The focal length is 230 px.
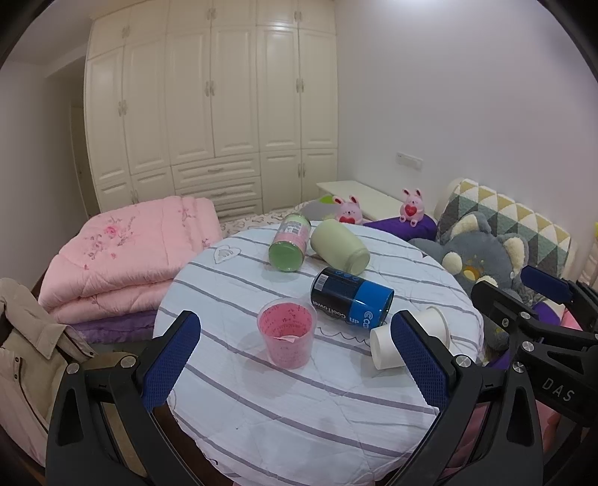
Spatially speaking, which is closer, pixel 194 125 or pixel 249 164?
pixel 194 125

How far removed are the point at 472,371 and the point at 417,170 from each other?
1.522 meters

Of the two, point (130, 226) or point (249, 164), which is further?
point (249, 164)

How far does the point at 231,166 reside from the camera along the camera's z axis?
6.170 ft

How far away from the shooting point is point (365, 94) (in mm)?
1509

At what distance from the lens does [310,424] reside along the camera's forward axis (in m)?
0.185

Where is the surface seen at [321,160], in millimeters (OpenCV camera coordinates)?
(275, -845, 2156)

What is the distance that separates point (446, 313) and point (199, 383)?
1.232 feet

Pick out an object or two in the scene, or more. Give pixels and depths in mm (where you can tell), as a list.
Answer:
- pink plastic cup (286, 338)
- folded pink quilt (126, 250): 781 mm
- round table (299, 403): 209 mm
- pink-green cup (289, 243): 402 mm
- pale green cup (340, 246): 405 mm
- white paper cup (388, 345)

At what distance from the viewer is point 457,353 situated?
0.785 feet

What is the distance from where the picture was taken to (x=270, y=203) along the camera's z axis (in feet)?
7.148

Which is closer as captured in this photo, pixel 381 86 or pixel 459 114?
pixel 459 114

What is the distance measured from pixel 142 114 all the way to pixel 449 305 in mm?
2180

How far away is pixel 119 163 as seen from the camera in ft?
4.812

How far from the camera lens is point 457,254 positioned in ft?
2.388

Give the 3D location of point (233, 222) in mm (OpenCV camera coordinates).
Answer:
(-450, -174, 1654)

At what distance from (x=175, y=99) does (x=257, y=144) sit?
85.3 cm

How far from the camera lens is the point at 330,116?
6.425ft
